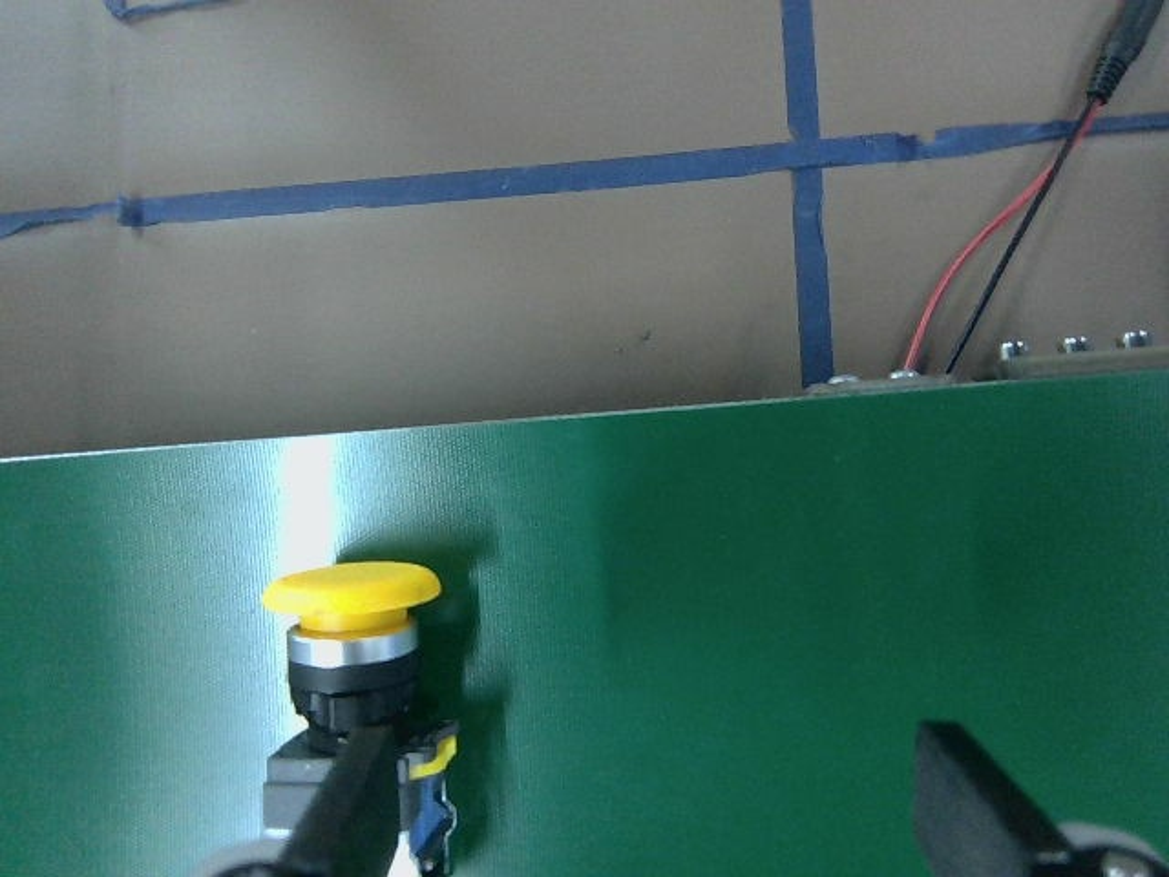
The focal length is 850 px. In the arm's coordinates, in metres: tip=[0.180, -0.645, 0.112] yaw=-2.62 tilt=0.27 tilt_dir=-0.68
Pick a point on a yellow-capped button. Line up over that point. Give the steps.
Yellow-capped button: at (342, 602)
Going straight down, the gripper lands at: (657, 702)
Error right in the picture: about -0.071 m
Error up in the picture: about 0.027 m
Picture right, in the arm's axes = (cos(yaw), sin(yaw)) = (cos(-2.62), sin(-2.62)) = (-0.867, -0.498)
Picture up, in the arm's axes = (-sin(yaw), cos(yaw)) = (0.498, -0.867)
Move = error right * picture right + error up * picture up = -0.071 * (-0.867, -0.498) + 0.027 * (0.498, -0.867) = (0.075, 0.012) m
New position = tip + move = (0.180, -0.645) + (0.075, 0.012) = (0.255, -0.633) m
Length of the move = sqrt(0.075^2 + 0.012^2) = 0.076 m
Lined up before the move (within 0.02 m)? 0.076 >= 0.02, so no
